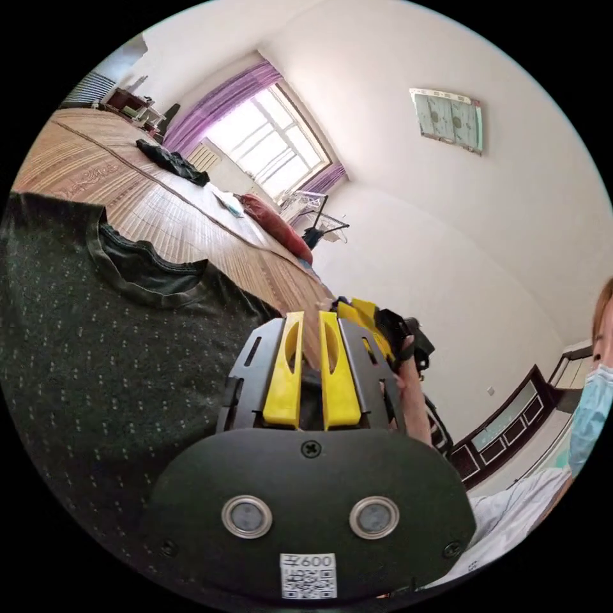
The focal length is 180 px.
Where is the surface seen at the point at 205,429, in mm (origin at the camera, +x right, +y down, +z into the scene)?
(-91, 104, 123)

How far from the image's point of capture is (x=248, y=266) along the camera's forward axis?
481 mm

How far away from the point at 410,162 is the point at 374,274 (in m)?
1.877

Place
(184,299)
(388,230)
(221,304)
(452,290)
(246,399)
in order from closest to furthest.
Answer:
1. (246,399)
2. (184,299)
3. (221,304)
4. (452,290)
5. (388,230)

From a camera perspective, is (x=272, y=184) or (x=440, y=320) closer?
(x=440, y=320)

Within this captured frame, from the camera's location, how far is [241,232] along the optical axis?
607 millimetres

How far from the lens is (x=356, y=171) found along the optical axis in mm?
3076

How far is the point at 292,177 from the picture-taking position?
3068 millimetres

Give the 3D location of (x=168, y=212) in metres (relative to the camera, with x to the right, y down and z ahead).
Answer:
(-0.314, -0.221, 0.294)

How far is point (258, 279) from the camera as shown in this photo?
48.3 centimetres

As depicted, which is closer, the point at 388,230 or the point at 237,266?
the point at 237,266

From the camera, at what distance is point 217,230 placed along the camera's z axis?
45.8 centimetres

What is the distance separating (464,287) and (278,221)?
2.489 metres

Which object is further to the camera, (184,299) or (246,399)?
(184,299)

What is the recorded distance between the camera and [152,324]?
14.8 centimetres

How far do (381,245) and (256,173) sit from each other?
8.554 feet

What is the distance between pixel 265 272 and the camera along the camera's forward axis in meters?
0.549

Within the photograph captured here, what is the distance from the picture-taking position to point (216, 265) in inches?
13.52

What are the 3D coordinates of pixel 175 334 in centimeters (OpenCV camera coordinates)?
(-14.9, 2.6, 16.8)

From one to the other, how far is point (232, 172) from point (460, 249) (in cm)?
385.9

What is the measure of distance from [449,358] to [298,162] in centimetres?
423.9

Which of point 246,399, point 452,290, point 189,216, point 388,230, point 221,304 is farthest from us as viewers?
point 388,230

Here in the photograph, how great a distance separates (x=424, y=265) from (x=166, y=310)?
9.573 feet
